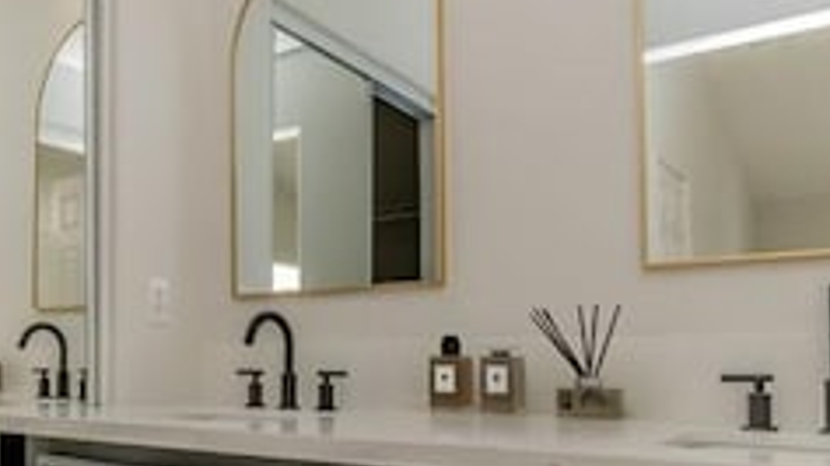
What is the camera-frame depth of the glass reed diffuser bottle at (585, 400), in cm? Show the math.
Edge pixels: (555, 399), (623, 402)
Actual span across the view ≈ 14.8 cm
Span in pixels = √((623 − 555)² + (402 − 399)²) = 68 px
Focal length ≈ 780 px
Distance = focal length × actual span / span in pixels = 780 × 14.8 / 68 = 169.8 cm
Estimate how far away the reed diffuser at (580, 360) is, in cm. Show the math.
Edge pixels: (577, 304), (577, 417)
Actual span across the view ≈ 25.3 cm
Span in pixels = 417 − 304 = 113 px
Distance = focal length × actual span / span in pixels = 780 × 25.3 / 113 = 174.6 cm
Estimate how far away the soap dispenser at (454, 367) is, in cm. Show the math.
Edge pixels: (451, 333), (451, 409)
Actual span across the view ≈ 18.3 cm
Span in pixels = 409 − 333 = 76 px
Distance = focal length × actual span / span in pixels = 780 × 18.3 / 76 = 187.8 cm
